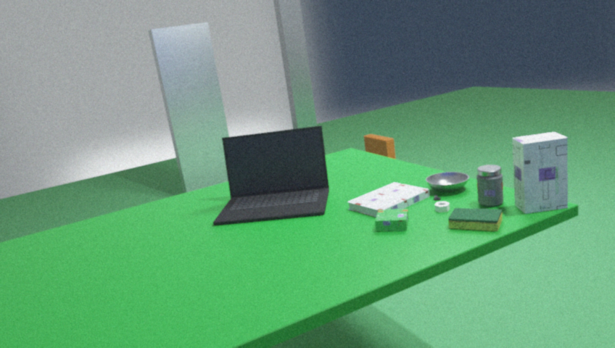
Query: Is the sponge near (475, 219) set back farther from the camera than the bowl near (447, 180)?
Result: no
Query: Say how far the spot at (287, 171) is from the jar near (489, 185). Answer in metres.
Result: 0.62
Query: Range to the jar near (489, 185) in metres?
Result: 1.27
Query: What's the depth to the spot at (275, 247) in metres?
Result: 1.23
